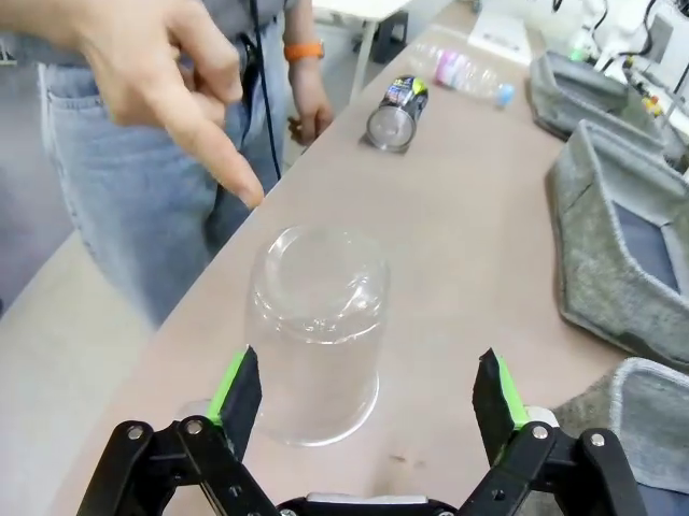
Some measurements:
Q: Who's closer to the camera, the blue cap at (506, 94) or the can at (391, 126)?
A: the can
